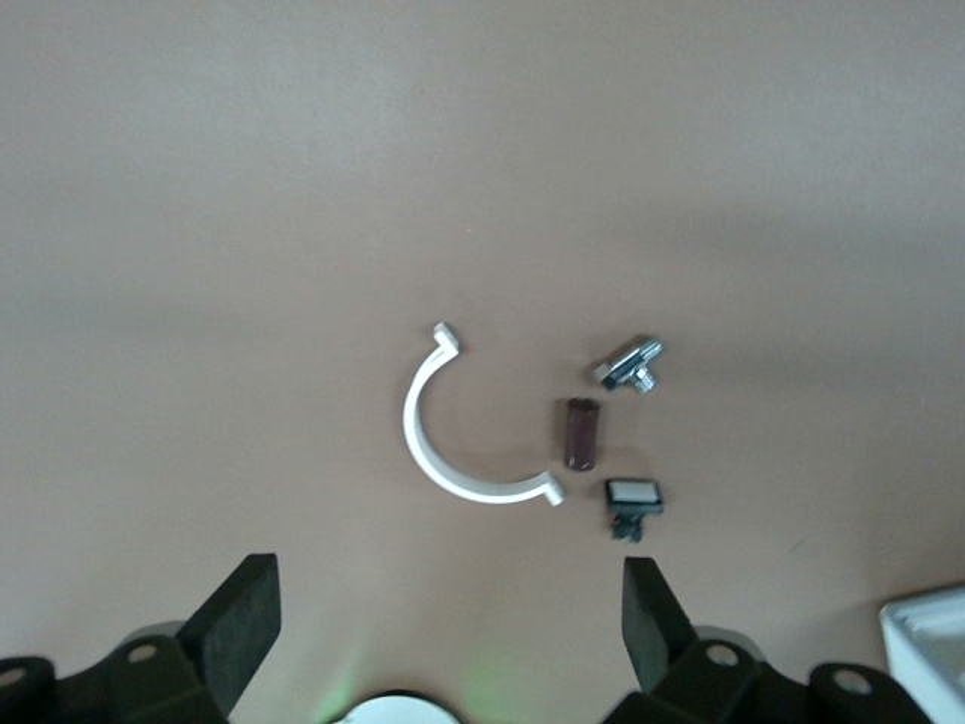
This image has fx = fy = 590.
Input: How far forward must the end effector still travel before its fingertips draw even with the white curved clip?
Output: 38.2cm.
